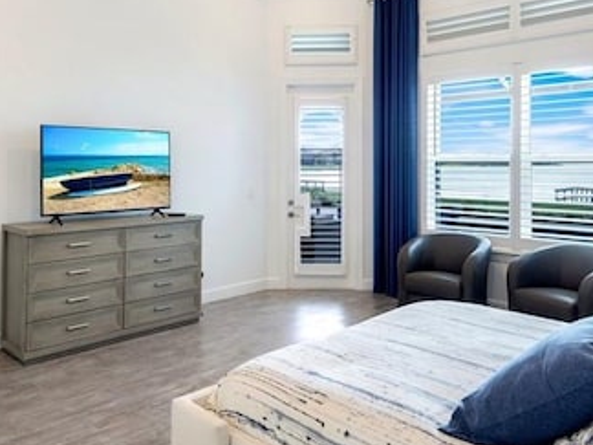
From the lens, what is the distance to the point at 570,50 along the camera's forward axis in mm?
4908

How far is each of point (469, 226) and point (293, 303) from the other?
187 centimetres

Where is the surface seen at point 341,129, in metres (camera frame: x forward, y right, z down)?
(6.13, 0.47, -1.05)

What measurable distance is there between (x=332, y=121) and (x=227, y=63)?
1.34 meters

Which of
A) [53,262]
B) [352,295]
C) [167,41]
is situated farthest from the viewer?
[352,295]

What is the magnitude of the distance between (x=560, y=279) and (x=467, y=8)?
104 inches

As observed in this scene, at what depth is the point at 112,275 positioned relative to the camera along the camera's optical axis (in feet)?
13.8

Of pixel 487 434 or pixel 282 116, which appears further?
pixel 282 116

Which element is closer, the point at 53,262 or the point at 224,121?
the point at 53,262

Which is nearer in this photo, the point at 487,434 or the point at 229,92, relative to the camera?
the point at 487,434

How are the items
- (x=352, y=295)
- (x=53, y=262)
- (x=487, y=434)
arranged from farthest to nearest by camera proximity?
1. (x=352, y=295)
2. (x=53, y=262)
3. (x=487, y=434)

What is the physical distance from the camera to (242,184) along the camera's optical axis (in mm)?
5867

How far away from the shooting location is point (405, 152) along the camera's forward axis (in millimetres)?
5733

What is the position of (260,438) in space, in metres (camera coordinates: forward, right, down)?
(2.11, -0.15, 0.79)

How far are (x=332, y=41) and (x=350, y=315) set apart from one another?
2.96 meters

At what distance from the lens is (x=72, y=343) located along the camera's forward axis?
3.97 meters

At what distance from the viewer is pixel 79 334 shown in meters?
4.01

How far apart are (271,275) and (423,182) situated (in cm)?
192

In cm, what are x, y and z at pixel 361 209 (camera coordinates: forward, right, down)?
(618, 68, -16)

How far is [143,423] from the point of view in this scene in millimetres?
3041

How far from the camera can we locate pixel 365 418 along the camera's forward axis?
1916 mm

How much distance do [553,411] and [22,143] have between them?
3.83 meters

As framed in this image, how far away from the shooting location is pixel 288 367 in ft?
7.48
